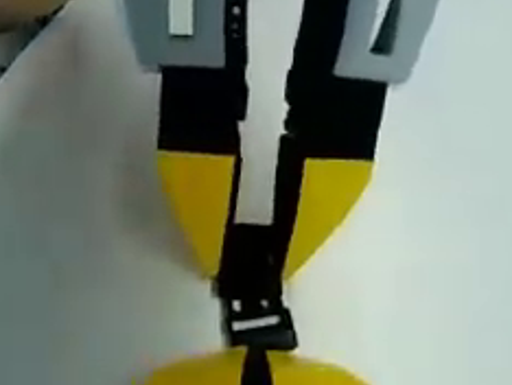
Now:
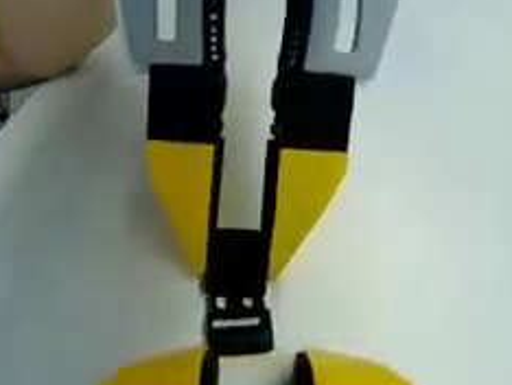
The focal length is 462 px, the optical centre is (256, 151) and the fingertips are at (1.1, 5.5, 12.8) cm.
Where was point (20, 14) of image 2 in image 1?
out of view
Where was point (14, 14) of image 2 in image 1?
out of view
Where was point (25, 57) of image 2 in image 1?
[4, 3]
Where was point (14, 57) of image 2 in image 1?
out of view
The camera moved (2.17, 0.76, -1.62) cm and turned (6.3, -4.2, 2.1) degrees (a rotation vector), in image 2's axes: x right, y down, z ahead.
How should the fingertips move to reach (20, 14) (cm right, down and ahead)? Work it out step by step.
Same point in image 1: out of view, so can't triangulate
Depth by eye ≈ 22.7 cm
Right of the camera ≈ -13.3 cm
Down from the camera ≈ -7.8 cm
From the fingertips = (right, down, depth) - fingertips = (-13.3, -7.8, 22.7) - (1.1, 5.5, 12.8) = (-14.4, -13.3, 9.9) cm
Between the fingers? no
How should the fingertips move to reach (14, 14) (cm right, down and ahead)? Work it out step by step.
Same point in image 1: out of view, so can't triangulate
Depth by eye ≈ 22.7 cm
Right of the camera ≈ -13.7 cm
Down from the camera ≈ -7.8 cm
From the fingertips = (right, down, depth) - fingertips = (-13.7, -7.8, 22.7) - (1.1, 5.5, 12.8) = (-14.8, -13.3, 9.9) cm
Between the fingers? no
